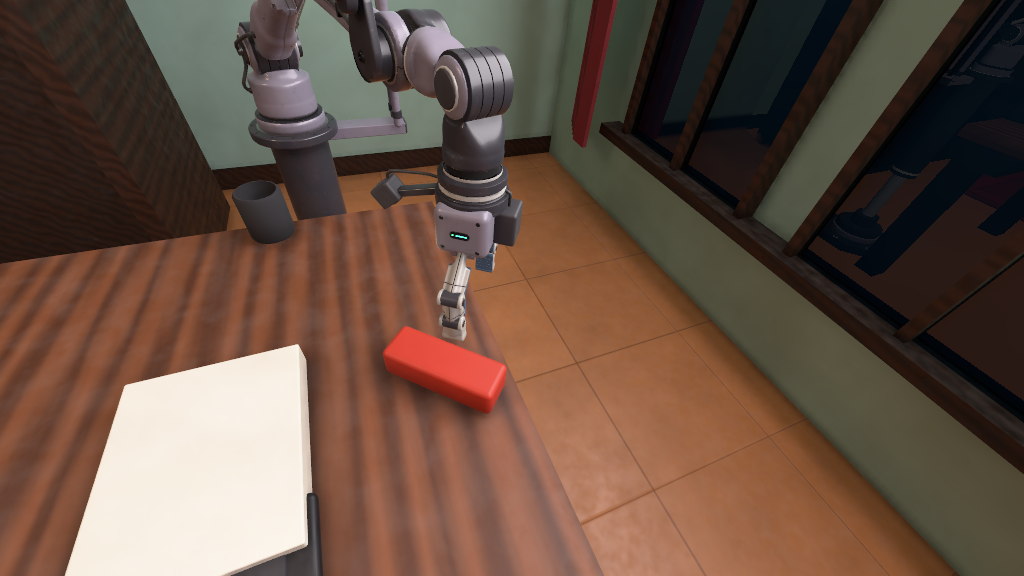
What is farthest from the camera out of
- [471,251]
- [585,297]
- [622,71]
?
[622,71]

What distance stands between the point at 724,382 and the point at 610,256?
801mm

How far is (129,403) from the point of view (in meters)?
0.471

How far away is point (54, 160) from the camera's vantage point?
112.4 centimetres

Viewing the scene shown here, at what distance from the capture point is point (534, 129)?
8.773 feet

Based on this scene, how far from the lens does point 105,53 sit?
123.2 centimetres

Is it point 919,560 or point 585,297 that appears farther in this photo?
point 585,297

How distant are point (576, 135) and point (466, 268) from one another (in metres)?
1.736

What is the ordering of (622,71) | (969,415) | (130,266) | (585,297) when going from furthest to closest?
(622,71)
(585,297)
(969,415)
(130,266)

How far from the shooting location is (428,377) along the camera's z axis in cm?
52.9

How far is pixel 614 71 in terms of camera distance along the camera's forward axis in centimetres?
199.6

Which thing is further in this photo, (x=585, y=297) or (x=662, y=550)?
(x=585, y=297)

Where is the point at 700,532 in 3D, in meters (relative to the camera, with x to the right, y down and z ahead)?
(0.553, 0.717, 1.138)

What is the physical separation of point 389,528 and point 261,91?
777 mm

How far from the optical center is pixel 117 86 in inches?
49.48

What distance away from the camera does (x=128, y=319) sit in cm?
60.5

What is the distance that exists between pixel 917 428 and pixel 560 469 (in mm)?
1043

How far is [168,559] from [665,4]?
78.85 inches

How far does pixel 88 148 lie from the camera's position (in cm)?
113.5

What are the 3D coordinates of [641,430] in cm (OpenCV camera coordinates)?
(45.1, 49.6, 135.0)

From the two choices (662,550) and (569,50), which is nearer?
(662,550)

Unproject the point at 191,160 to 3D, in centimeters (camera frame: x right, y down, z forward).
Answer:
(-141.1, -56.1, 170.9)

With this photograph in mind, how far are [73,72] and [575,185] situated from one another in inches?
85.52
